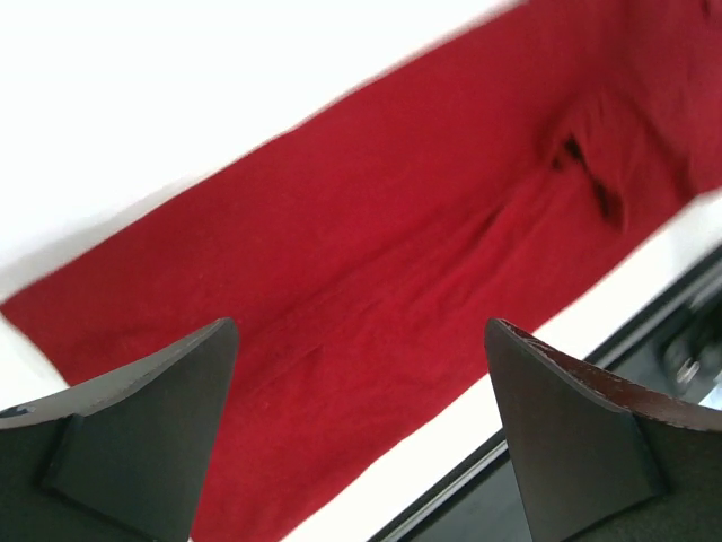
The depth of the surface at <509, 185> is 33.5 cm.
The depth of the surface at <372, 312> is 31.0 cm.
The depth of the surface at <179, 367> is 10.5 cm.
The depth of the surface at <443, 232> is 32.0 cm.
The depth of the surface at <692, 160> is 39.4 cm.
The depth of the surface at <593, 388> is 8.7 cm.
